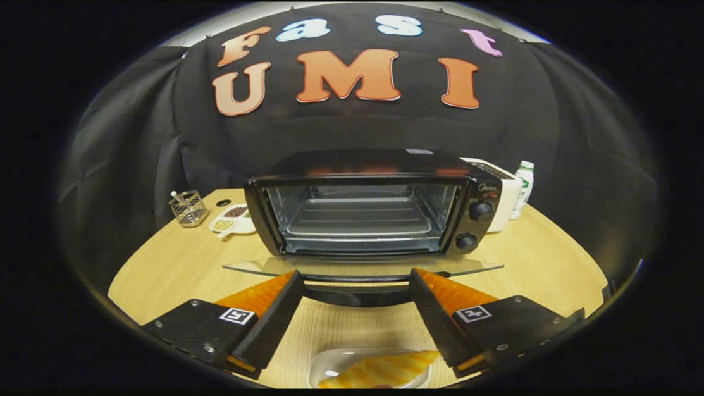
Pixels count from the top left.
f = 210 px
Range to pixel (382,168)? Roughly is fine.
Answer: Roughly 276 millimeters.
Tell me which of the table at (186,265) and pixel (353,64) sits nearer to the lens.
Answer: That would be the table at (186,265).
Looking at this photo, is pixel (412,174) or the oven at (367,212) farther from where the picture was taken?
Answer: It would be the oven at (367,212).
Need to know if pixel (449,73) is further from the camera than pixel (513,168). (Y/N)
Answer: N
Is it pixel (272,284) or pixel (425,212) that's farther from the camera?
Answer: Farther: pixel (425,212)
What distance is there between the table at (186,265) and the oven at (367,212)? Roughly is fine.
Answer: My estimate is 406 millimeters.
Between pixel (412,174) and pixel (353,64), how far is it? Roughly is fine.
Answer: They're about 663 millimeters apart.
